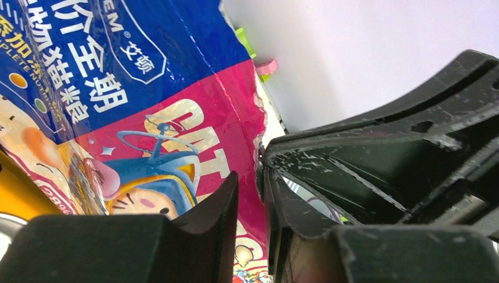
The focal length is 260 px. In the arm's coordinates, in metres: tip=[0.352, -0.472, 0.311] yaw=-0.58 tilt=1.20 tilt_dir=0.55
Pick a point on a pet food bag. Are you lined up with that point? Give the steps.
Pet food bag: pixel (132, 117)
Going straight down, the gripper lands at: (253, 174)
Gap right in the image ≈ -0.055 m
Gap up in the image ≈ 0.032 m
Image right, in the arm's axes = (cos(yaw), sin(yaw)) = (cos(-0.58), sin(-0.58)) = (0.836, -0.548)
Image up, in the arm's axes = (-sin(yaw), cos(yaw)) = (0.548, 0.836)
Move = gap right · image right + gap up · image up = -0.055 · (0.836, -0.548) + 0.032 · (0.548, 0.836) = (-0.028, 0.057) m
New position = tip + move = (0.352, -0.472) + (-0.028, 0.057) = (0.324, -0.415) m
Distance to move = √((-0.028)² + 0.057²) = 0.064 m
Lined up (within 0.02 m)? 0.064 ≥ 0.02, so no
